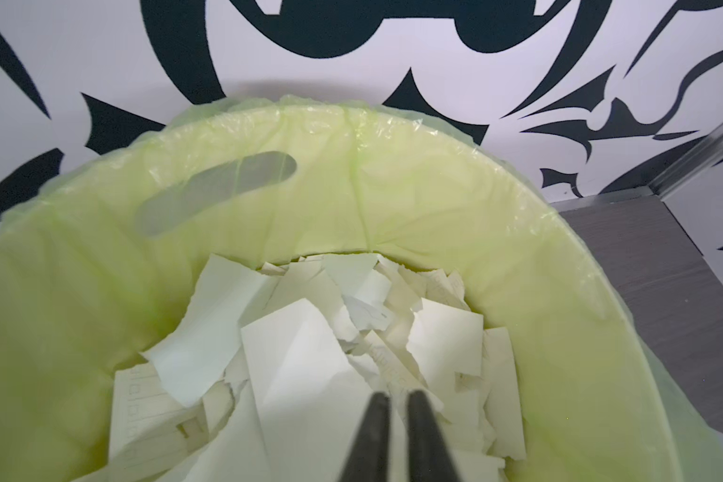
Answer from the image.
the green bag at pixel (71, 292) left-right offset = 14 cm to the left
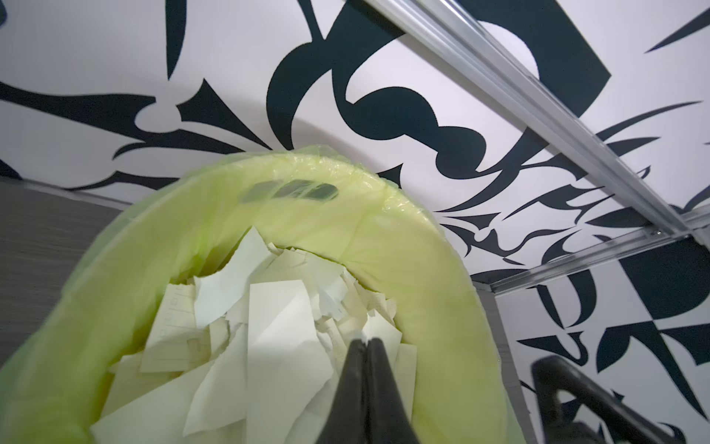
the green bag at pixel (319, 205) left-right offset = 4 cm to the left
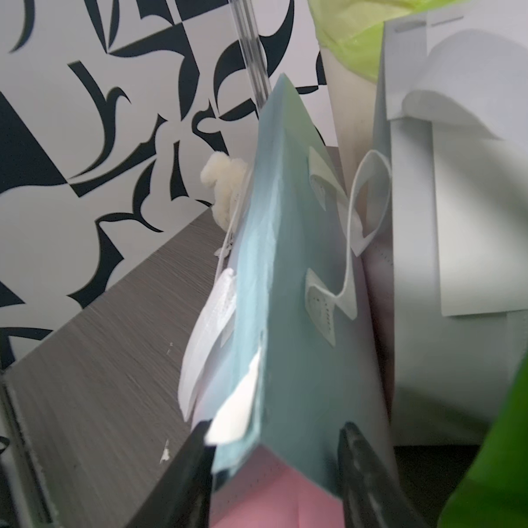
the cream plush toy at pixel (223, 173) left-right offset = 10 cm to the left
